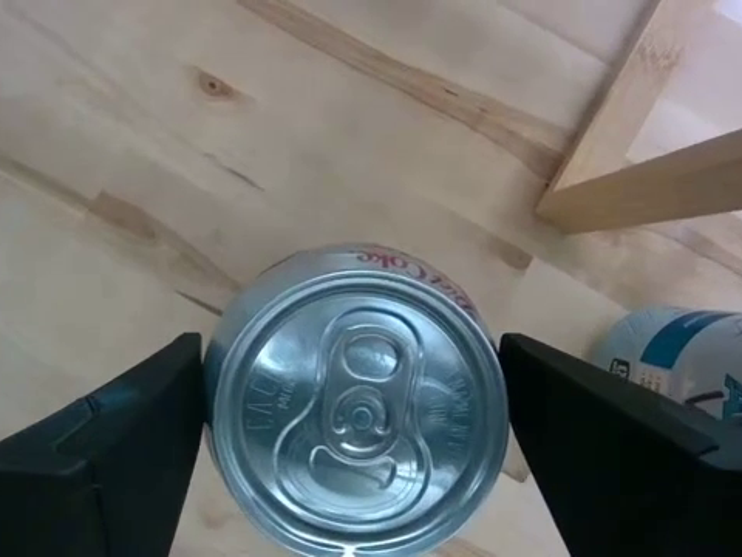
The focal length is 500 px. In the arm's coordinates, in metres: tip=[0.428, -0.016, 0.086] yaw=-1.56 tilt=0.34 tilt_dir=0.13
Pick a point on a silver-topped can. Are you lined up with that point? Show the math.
Silver-topped can: at (359, 412)
Spot straight below the gripper: (368, 359)
Offset right in the picture ≈ -0.002 m
Offset up in the picture ≈ -0.007 m
Picture right, in the arm's axes = (cos(yaw), sin(yaw)) = (cos(-1.56), sin(-1.56)) = (0.011, -1.000)
Picture up, in the arm's axes = (-sin(yaw), cos(yaw)) = (1.000, 0.011)
Move = offset right · picture right + offset up · picture up = -0.002 · (0.011, -1.000) + (-0.007) · (1.000, 0.011) = (-0.007, 0.002) m
New position = tip + move = (0.428, -0.016) + (-0.007, 0.002) = (0.421, -0.014) m
Length of the move = √((-0.007)² + 0.002²) = 0.007 m
Lined up (within 0.02 m)? 0.007 < 0.02, so yes
